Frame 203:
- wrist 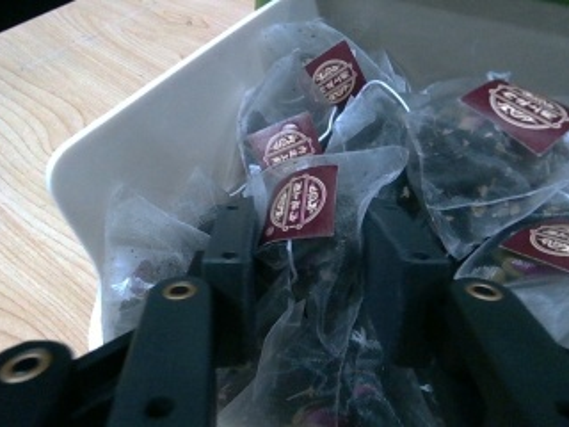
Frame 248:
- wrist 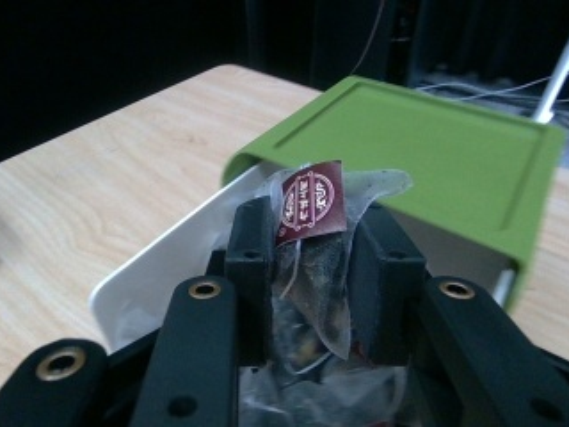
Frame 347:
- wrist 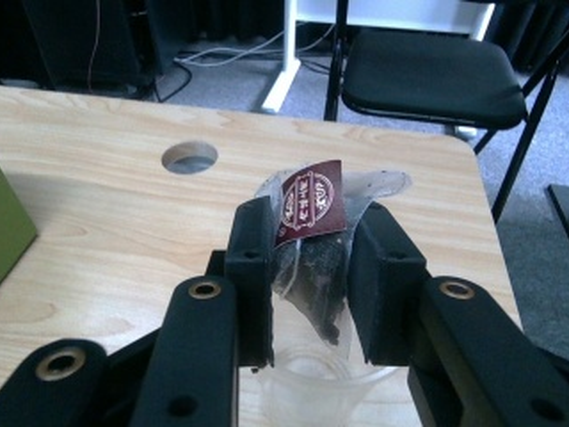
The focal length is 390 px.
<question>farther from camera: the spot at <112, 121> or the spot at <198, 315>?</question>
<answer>spot at <112, 121></answer>
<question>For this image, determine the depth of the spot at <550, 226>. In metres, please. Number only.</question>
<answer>1.146</answer>
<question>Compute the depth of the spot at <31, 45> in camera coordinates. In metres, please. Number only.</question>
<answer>1.236</answer>
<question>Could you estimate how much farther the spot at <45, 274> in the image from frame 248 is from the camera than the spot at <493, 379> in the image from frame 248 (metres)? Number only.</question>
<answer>0.256</answer>
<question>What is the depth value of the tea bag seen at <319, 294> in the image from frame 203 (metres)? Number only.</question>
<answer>0.084</answer>
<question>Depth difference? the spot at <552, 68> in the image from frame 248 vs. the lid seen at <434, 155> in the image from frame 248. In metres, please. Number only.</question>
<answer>1.552</answer>
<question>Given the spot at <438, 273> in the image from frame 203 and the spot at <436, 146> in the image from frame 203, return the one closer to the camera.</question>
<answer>spot at <438, 273> in the image from frame 203</answer>
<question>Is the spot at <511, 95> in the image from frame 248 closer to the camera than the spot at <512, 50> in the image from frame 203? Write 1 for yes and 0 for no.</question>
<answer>0</answer>
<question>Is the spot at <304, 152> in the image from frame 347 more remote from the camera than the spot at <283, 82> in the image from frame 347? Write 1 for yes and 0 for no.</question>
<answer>0</answer>
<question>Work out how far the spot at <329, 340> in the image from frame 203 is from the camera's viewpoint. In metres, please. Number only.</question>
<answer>0.082</answer>
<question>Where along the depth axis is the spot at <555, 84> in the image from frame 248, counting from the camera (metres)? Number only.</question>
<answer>1.508</answer>
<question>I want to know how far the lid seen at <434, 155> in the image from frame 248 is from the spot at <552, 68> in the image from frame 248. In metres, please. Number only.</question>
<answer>2.009</answer>
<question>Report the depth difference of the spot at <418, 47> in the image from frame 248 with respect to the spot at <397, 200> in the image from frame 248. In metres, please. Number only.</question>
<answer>1.331</answer>
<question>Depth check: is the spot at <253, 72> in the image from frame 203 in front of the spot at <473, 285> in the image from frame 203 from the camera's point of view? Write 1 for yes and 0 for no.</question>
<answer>0</answer>
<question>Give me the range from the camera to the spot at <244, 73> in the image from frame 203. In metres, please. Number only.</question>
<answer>0.127</answer>
